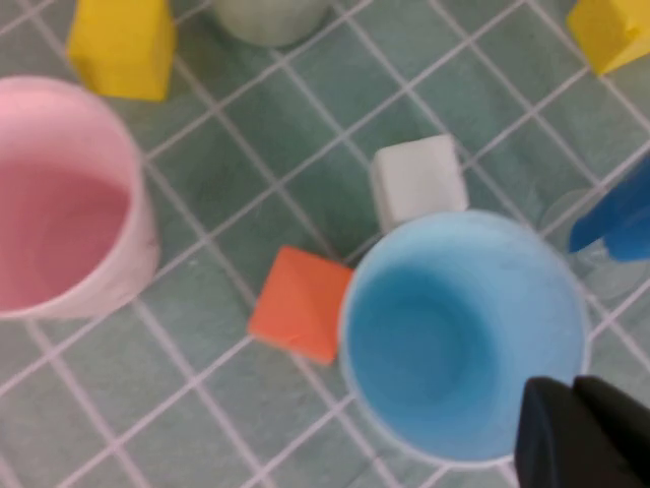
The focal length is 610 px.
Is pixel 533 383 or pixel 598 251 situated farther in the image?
pixel 598 251

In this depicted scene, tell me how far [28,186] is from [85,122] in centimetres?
5.9

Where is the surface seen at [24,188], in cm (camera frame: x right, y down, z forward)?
(-12.3, -2.7, 26.0)

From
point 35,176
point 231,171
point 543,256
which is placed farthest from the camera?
point 231,171

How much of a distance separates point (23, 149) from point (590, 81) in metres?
0.274

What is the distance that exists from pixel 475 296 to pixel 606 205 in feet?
0.208

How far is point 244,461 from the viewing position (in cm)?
26.6

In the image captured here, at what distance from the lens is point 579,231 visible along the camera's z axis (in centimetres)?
28.3

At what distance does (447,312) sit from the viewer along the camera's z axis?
0.915 ft

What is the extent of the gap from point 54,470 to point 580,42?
326mm

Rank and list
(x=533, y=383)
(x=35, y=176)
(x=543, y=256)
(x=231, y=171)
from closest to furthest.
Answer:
(x=533, y=383) → (x=543, y=256) → (x=35, y=176) → (x=231, y=171)

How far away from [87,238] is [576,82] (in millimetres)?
257

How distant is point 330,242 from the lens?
0.960 ft

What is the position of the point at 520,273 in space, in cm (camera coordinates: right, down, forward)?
(8.0, 0.9, 24.2)

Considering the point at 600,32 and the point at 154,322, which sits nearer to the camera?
the point at 154,322

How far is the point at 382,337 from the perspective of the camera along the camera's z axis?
0.279 metres

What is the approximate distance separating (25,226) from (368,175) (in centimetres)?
15.9

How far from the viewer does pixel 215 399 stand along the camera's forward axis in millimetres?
271

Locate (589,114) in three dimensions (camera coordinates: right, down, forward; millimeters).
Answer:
(140, -71, 319)

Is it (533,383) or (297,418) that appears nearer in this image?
(533,383)

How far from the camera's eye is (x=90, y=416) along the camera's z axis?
0.872 feet

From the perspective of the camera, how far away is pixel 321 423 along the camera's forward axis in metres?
0.272

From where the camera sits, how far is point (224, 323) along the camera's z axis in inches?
11.00
